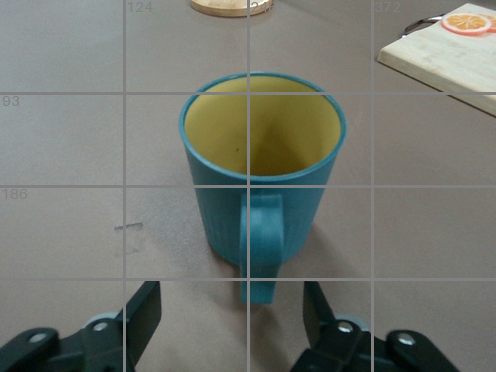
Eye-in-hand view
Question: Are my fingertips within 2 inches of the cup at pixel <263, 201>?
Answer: No

